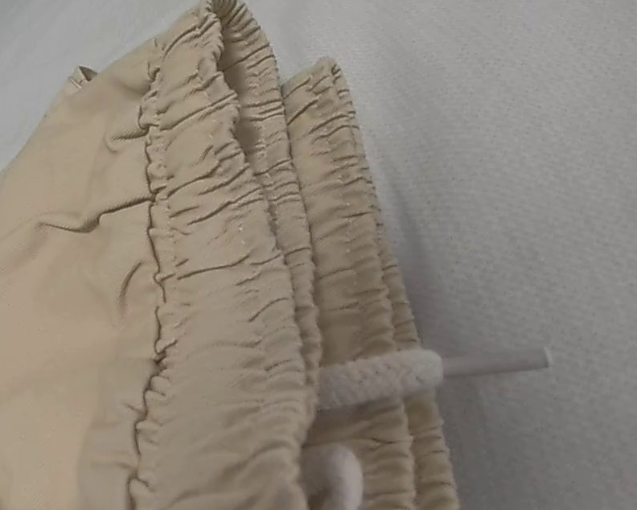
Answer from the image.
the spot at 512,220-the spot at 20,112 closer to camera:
The spot at 512,220.
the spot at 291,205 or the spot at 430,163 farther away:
The spot at 430,163.
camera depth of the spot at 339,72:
112 mm.
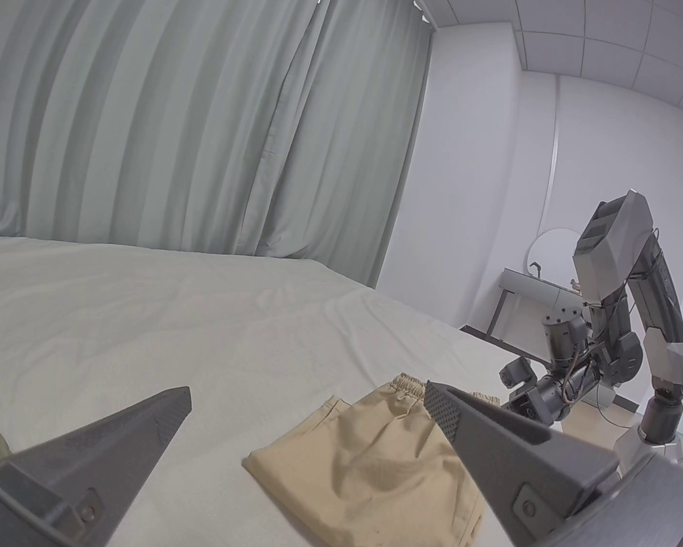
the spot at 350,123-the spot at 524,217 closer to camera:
The spot at 350,123.
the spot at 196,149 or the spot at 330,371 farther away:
The spot at 196,149.
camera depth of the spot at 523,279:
1897 mm.
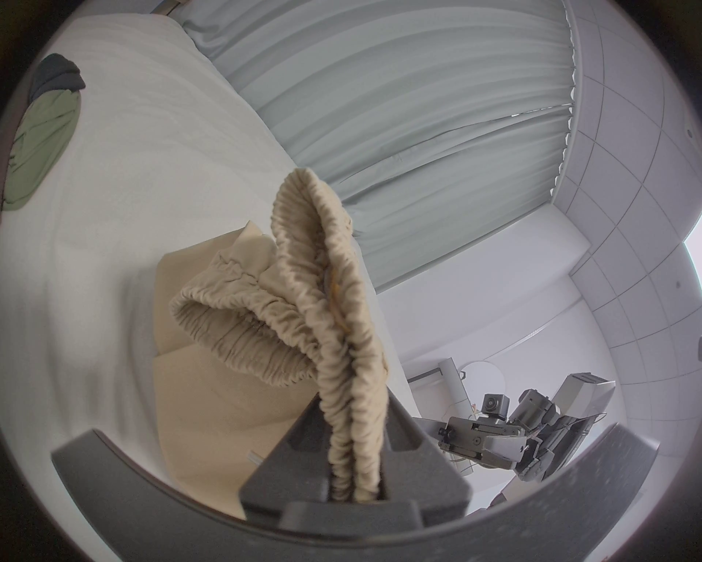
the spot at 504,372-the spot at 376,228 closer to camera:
The spot at 376,228.
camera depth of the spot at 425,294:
2047 mm.
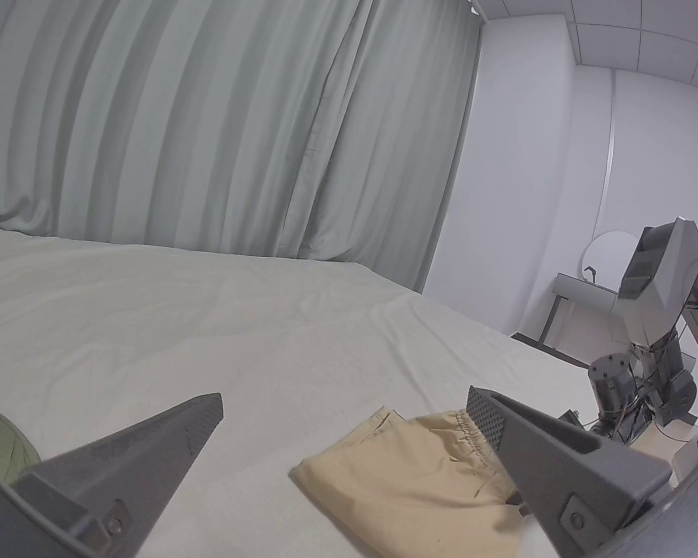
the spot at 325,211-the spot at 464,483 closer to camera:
The spot at 464,483.
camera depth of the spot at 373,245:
1744 mm.
